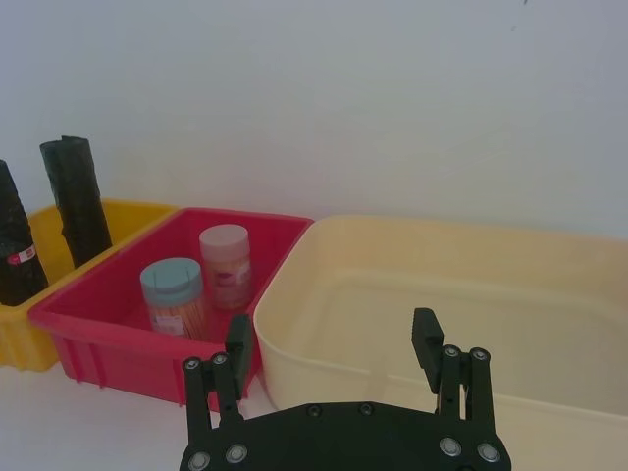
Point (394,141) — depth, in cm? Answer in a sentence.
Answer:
The camera is separated from point (394,141) by 47.7 cm.
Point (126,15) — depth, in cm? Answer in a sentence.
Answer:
The camera is separated from point (126,15) by 48.3 cm.
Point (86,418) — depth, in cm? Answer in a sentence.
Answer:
The camera is separated from point (86,418) by 29.7 cm.
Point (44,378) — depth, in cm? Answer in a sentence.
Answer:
The camera is separated from point (44,378) by 32.8 cm.
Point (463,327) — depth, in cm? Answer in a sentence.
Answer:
The camera is separated from point (463,327) by 39.3 cm.
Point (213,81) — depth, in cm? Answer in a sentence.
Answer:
The camera is separated from point (213,81) by 49.7 cm.
